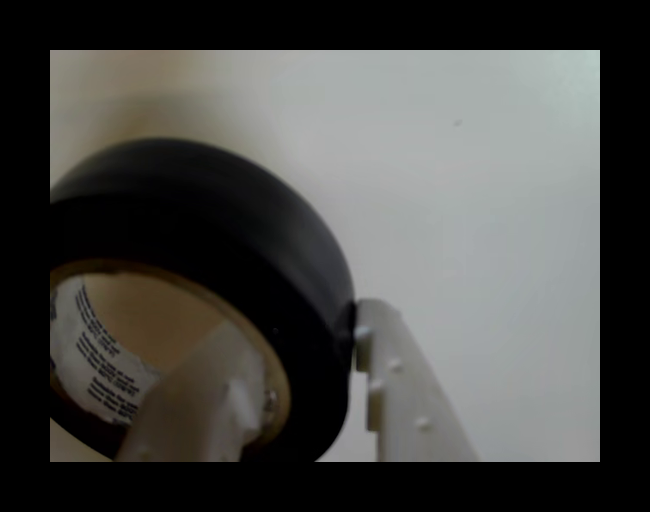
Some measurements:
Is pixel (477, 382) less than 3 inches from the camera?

No.

